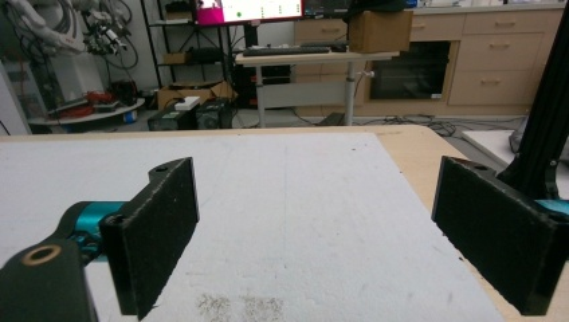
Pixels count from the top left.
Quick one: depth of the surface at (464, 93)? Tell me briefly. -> I'd say 254 cm.
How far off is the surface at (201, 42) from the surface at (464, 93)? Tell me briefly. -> It comes to 272 cm.
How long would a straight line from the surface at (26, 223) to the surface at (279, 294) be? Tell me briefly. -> They're about 24 cm apart.
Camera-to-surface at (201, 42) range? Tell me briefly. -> Somewhere near 327 cm.
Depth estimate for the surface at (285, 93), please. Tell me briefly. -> The camera is 193 cm from the surface at (285, 93).
